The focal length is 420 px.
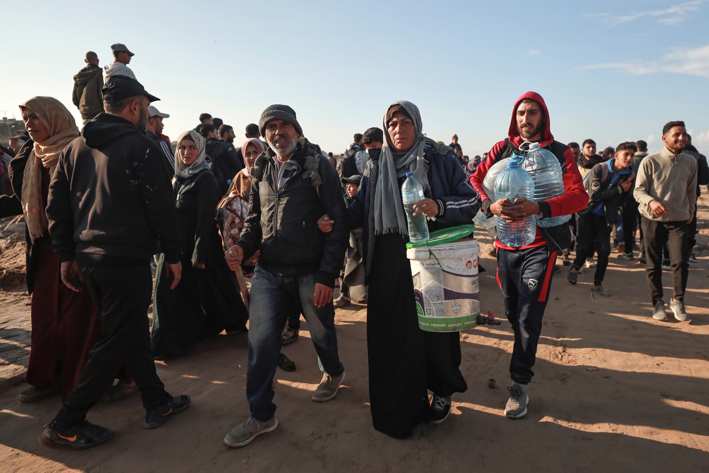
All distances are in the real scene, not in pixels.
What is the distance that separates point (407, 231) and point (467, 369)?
1.95 meters

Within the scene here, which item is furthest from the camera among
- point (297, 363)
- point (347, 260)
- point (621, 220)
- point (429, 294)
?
point (621, 220)

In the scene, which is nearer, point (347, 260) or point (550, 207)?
point (550, 207)

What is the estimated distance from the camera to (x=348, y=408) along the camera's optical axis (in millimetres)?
3314

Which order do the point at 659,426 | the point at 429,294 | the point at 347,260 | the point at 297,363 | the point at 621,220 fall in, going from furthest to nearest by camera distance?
the point at 621,220 → the point at 347,260 → the point at 297,363 → the point at 659,426 → the point at 429,294

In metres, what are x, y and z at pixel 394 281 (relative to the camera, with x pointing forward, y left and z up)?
(2.82, -0.27, -0.30)

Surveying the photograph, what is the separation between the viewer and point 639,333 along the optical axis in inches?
190

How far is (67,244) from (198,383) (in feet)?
5.50

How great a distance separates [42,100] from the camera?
3.27 m

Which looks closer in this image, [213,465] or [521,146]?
[213,465]

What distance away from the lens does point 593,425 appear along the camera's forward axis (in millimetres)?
3035

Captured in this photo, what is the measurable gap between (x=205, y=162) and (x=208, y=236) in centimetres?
79

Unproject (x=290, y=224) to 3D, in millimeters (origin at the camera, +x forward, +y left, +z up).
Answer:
(2949, 451, 84)

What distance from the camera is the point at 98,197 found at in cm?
276

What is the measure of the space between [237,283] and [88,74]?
11.1 feet

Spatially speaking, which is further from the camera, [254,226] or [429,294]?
[254,226]

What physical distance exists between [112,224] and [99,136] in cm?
58

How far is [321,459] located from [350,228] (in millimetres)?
1561

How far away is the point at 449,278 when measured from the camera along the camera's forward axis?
96.0 inches

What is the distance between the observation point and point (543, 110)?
3.20 m

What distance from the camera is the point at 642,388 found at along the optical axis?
3.61 metres

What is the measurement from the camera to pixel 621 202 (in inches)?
261

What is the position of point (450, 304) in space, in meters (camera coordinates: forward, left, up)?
(2.46, -0.57, -0.40)
